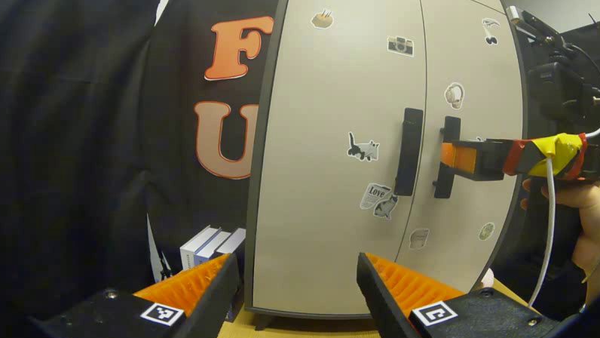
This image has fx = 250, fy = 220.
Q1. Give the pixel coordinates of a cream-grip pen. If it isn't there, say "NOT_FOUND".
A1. NOT_FOUND

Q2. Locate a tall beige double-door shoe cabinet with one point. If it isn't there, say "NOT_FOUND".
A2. (339, 115)

